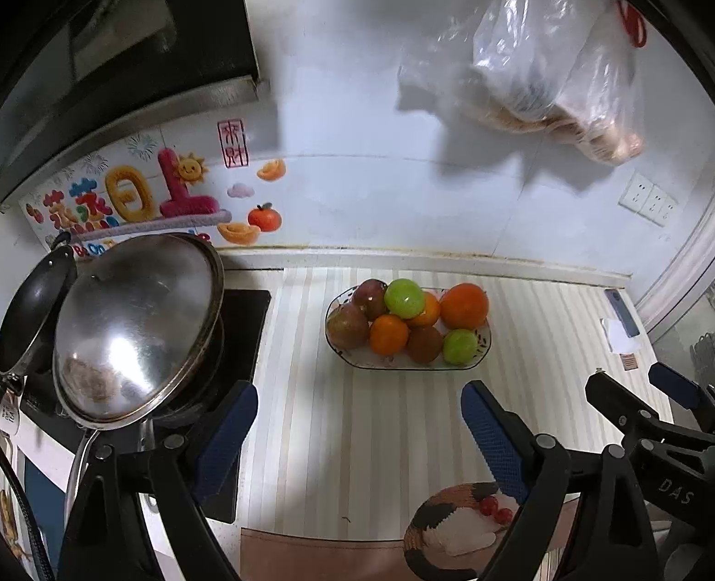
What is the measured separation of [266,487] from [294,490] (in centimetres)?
4.0

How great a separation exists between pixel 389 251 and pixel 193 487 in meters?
0.499

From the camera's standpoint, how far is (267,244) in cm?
51.8

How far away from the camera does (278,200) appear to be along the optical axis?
0.439 metres

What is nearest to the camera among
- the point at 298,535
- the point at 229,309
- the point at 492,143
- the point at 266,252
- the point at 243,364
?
the point at 298,535

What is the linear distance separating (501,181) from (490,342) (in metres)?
0.268

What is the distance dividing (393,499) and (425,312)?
0.279 metres

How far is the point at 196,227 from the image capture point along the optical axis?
1.548 feet

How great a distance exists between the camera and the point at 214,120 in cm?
31.5

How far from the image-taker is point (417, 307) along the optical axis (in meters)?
0.394

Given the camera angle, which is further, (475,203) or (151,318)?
(475,203)

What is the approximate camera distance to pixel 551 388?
1.294 feet

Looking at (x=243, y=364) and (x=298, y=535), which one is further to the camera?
(x=243, y=364)

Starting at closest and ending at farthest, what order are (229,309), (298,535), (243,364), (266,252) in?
1. (298,535)
2. (243,364)
3. (229,309)
4. (266,252)

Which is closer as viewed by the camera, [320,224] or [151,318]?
[151,318]

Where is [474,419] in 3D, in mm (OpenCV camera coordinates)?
(46, 50, 95)

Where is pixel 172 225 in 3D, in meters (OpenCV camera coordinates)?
(-0.367, -0.134, 0.461)

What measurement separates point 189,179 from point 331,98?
27.0 centimetres

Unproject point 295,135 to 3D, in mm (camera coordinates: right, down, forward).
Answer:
(-87, -221, 349)

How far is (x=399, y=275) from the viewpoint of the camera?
1.783 feet

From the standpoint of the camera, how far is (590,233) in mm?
454

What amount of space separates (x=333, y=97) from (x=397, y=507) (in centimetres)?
54.7

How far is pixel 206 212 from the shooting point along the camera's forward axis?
1.463 feet
